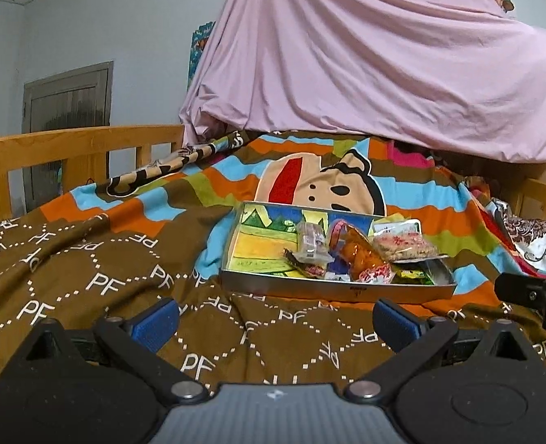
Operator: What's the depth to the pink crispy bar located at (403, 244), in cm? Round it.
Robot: 47cm
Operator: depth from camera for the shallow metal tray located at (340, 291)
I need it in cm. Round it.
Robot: 39cm
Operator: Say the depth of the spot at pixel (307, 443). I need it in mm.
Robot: 44mm
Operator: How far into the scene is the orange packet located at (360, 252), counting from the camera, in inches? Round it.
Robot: 18in
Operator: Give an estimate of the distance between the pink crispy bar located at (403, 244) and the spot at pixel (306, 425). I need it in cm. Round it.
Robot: 47cm
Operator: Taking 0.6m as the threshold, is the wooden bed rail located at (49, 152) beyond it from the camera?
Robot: no
